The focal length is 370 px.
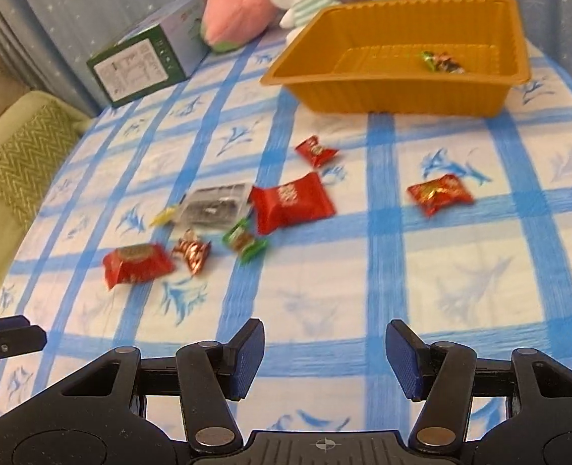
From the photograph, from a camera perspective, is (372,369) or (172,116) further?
(172,116)

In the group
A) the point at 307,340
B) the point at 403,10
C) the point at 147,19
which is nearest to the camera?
the point at 307,340

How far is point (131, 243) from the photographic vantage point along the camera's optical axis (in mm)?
407

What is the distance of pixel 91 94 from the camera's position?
1386mm

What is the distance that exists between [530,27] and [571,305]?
75.3 centimetres

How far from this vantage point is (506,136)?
303 millimetres

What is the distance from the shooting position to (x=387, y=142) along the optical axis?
0.354 meters

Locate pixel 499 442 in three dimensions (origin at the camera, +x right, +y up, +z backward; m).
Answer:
(0.035, -0.036, -0.049)

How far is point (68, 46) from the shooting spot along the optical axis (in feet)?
3.871

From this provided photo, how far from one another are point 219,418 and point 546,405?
0.063 meters

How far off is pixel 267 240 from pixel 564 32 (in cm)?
77.5

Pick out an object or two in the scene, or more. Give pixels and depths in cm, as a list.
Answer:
- red candy [439,193]: 27.5 cm

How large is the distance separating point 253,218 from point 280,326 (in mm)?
115

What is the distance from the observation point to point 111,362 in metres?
0.083

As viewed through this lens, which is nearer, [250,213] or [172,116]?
[250,213]

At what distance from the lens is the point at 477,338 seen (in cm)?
20.9

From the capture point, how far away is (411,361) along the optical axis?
92mm

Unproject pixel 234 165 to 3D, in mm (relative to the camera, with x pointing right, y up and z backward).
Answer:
(-60, 76, -425)
